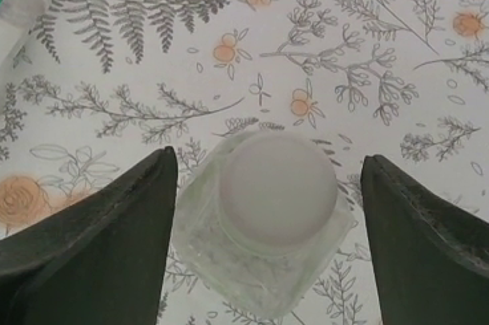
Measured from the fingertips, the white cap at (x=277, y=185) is 11 mm away.
